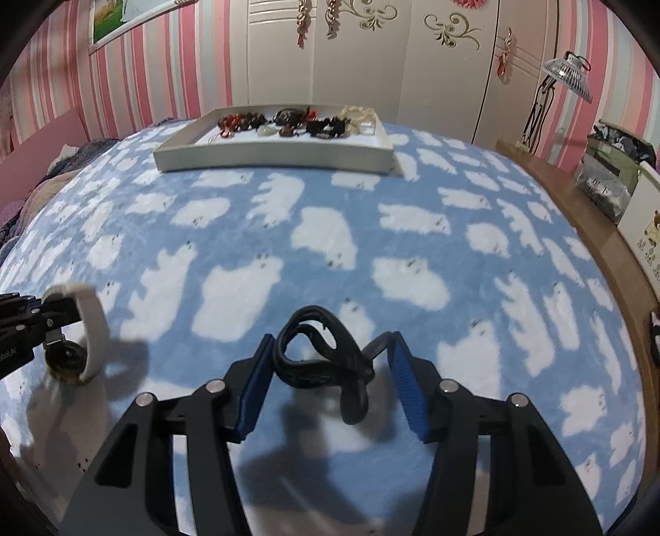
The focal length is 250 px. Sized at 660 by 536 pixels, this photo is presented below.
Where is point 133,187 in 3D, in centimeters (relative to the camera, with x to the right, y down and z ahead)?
(-27.7, -11.7, 26.5)

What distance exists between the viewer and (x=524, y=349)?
0.478ft

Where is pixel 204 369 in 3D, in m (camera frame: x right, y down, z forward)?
(-0.075, 0.059, 0.130)

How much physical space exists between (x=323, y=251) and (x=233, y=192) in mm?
131

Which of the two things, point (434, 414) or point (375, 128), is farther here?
point (375, 128)

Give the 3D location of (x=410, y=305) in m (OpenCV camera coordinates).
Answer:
(0.056, 0.024, 0.170)

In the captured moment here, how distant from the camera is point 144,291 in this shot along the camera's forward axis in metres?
0.160

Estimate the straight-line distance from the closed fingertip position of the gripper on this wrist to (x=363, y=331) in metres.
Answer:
0.033

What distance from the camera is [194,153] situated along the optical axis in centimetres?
27.1

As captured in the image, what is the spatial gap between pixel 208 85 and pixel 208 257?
1.958 metres

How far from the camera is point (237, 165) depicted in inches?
11.43

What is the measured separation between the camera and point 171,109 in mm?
1454

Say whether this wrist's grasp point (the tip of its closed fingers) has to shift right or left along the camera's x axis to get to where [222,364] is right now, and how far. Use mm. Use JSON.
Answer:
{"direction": "left", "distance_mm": 65}

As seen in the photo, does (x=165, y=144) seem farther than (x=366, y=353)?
Yes

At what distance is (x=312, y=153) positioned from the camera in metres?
0.279

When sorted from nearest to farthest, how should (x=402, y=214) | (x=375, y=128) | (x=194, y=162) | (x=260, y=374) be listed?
(x=260, y=374)
(x=402, y=214)
(x=194, y=162)
(x=375, y=128)

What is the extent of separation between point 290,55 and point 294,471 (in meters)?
1.287

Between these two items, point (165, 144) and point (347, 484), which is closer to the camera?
point (347, 484)

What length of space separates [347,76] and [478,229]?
3.426 feet

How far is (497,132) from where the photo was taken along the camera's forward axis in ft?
3.040

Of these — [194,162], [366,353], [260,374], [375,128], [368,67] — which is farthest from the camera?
[368,67]

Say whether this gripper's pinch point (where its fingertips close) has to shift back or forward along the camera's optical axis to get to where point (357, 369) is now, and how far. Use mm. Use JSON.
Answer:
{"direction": "back", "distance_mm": 28}

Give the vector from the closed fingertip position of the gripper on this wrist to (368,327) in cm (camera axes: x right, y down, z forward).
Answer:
(2.3, 0.0, 2.8)

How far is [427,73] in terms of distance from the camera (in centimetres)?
81.2

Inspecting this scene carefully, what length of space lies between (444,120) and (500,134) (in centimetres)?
32.2

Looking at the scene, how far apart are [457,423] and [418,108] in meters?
1.254

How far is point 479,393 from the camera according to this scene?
127 millimetres
